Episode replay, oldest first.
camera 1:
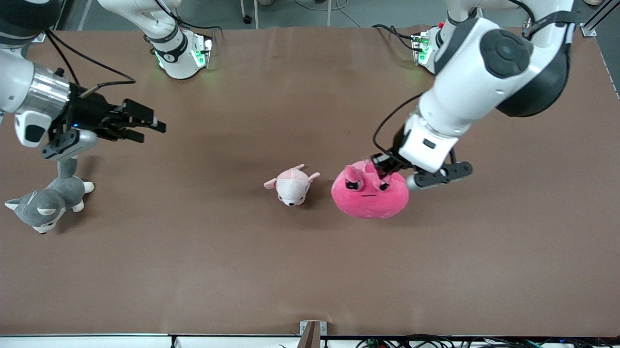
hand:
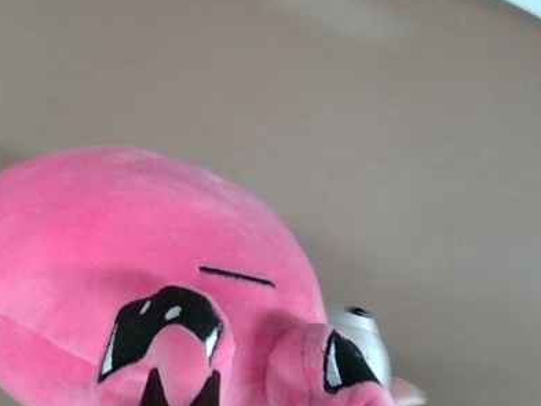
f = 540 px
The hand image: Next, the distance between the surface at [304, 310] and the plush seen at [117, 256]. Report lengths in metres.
0.074 meters
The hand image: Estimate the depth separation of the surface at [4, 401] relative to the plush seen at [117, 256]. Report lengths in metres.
0.300 meters
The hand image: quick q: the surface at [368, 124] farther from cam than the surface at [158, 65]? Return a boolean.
true
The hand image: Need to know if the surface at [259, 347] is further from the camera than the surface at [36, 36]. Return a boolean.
false
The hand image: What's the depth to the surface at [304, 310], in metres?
0.206 meters
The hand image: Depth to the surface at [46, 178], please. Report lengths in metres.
0.207 meters
